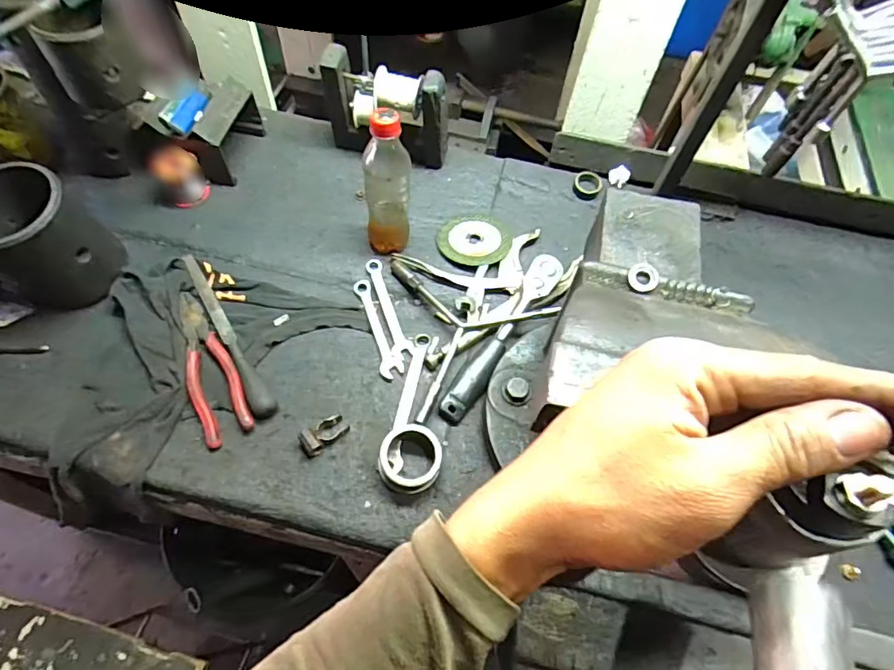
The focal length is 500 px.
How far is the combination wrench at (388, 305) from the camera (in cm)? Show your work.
Opposite edges: (367, 261), (404, 358)
True size across the line of sight ≈ 12.8 cm
Size in the image = √((404 - 367)² + (358 - 261)²) = 104 px
Distance from the camera = focal length · true size / size in the image = 500 · 12.8 / 104 = 61.5 cm
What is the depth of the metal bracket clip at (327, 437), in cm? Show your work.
Opposite edges: (300, 448), (343, 417)
True size across the line of sight ≈ 5.6 cm
Size in the image = √((343 - 300)² + (448 - 417)²) = 53 px
Distance from the camera = focal length · true size / size in the image = 500 · 5.6 / 53 = 52.8 cm
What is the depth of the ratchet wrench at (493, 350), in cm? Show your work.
Opposite edges: (555, 256), (447, 420)
True size across the line of sight ≈ 23.2 cm
Size in the image = √((555 - 447)² + (420 - 256)²) = 196 px
Distance from the camera = focal length · true size / size in the image = 500 · 23.2 / 196 = 59.2 cm
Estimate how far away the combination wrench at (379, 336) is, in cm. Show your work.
Opposite edges: (355, 283), (394, 378)
True size across the line of sight ≈ 12.4 cm
Size in the image = √((394 - 355)² + (378 - 283)²) = 103 px
Distance from the camera = focal length · true size / size in the image = 500 · 12.4 / 103 = 60.2 cm
